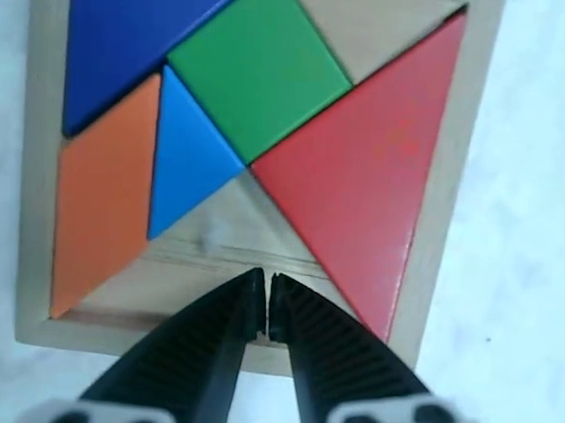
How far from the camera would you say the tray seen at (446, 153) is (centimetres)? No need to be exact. approximately 14 centimetres
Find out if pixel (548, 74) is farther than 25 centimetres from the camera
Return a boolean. false
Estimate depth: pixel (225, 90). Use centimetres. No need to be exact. approximately 13 centimetres
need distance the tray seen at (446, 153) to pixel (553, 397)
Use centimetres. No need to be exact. approximately 10 centimetres
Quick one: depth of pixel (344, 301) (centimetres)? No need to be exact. approximately 15 centimetres
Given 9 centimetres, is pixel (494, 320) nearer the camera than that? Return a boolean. false
